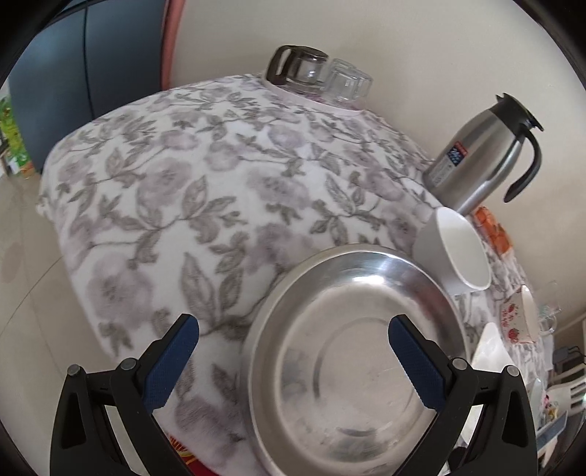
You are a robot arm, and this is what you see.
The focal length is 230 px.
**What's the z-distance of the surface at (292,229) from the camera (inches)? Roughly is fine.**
Maybe 9 inches.

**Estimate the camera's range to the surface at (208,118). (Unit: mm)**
Depth: 285 millimeters.

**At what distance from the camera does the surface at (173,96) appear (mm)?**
It's roughly 305 millimeters from the lens.

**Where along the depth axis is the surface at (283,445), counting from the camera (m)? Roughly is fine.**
0.12 meters or so.

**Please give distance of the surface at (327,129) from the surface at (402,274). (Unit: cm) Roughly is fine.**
Around 29 centimeters.

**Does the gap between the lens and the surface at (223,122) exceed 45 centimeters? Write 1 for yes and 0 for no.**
0

